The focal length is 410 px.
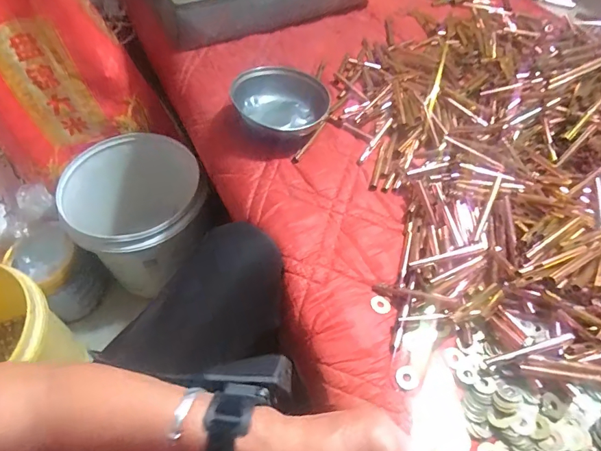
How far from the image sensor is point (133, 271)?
2.618ft

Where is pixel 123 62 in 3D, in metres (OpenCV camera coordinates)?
(-0.361, -0.334, 0.830)

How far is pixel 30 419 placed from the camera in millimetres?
287

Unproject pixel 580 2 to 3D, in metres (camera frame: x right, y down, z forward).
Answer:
(0.613, -0.488, 0.888)

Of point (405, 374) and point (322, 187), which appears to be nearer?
point (405, 374)

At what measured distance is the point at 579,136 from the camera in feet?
1.769

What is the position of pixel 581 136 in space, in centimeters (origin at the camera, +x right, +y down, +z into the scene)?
(37.0, -11.7, 53.5)

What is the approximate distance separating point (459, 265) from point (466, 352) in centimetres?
9.2

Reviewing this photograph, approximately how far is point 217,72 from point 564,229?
1.909ft

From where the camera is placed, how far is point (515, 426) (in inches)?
14.71

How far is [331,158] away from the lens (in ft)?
1.899

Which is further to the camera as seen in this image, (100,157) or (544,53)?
(100,157)

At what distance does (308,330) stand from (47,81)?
68.1cm

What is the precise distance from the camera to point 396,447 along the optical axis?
0.927 ft

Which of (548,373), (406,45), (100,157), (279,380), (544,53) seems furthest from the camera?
(100,157)

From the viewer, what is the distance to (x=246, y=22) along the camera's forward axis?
780mm

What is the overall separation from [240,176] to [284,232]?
12.1 cm

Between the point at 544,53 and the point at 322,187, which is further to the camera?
the point at 544,53

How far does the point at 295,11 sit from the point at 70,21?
40.5cm

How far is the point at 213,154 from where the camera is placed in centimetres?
62.5

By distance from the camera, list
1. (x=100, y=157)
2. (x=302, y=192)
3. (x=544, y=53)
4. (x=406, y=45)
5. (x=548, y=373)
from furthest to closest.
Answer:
(x=100, y=157), (x=406, y=45), (x=544, y=53), (x=302, y=192), (x=548, y=373)

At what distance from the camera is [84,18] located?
2.427ft

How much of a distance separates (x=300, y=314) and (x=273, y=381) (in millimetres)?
114
